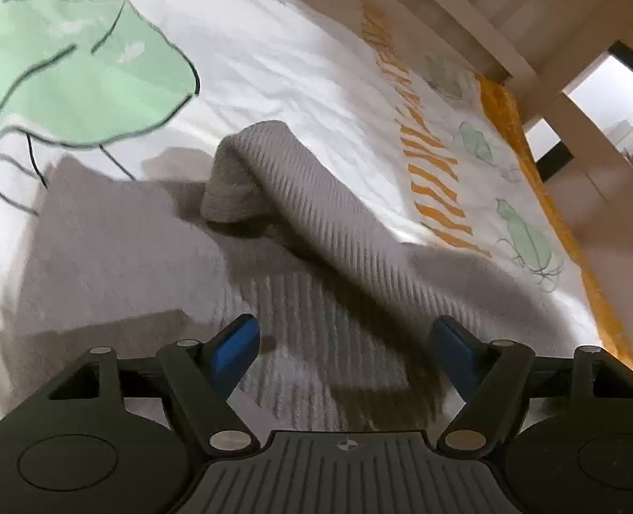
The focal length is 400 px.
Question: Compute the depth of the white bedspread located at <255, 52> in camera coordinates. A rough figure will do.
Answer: 0.41 metres.

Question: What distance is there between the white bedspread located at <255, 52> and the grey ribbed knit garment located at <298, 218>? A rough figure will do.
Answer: 0.33 metres.

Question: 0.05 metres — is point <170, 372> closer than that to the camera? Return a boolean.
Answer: False

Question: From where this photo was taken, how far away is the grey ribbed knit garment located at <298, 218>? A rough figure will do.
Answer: 0.17 metres.

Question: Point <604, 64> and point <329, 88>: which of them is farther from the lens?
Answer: Point <604, 64>.

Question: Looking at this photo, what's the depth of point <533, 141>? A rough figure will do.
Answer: 1.03 metres.

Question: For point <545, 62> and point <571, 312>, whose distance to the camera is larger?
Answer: Point <545, 62>.

